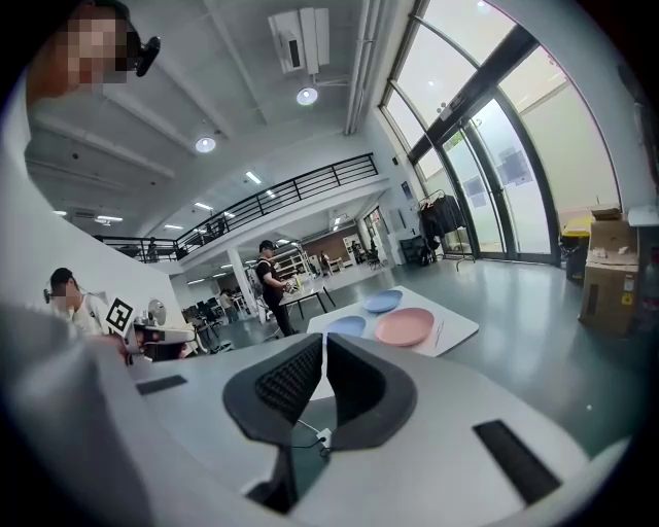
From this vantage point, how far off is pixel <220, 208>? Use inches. It's about 212.8in away.
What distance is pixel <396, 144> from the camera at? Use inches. Maybe 130.9in.
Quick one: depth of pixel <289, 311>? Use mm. The camera is 4134mm from pixel <289, 311>.
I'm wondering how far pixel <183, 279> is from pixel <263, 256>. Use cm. About 559.8cm apart.
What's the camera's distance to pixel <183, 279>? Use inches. About 197.2in from the camera.
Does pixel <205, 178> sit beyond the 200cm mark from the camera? Yes
